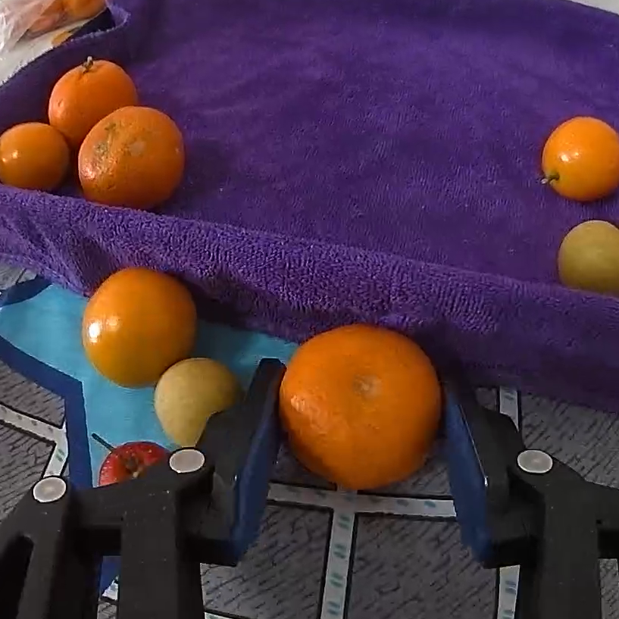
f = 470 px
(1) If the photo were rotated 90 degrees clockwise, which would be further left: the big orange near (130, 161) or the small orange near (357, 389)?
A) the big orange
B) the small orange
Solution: B)
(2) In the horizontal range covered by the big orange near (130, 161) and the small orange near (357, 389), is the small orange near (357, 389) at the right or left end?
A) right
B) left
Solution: A)
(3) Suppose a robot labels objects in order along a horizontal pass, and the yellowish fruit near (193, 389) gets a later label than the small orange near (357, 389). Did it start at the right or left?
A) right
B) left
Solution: A)
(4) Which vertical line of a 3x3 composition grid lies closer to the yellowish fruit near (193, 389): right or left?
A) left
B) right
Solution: A)
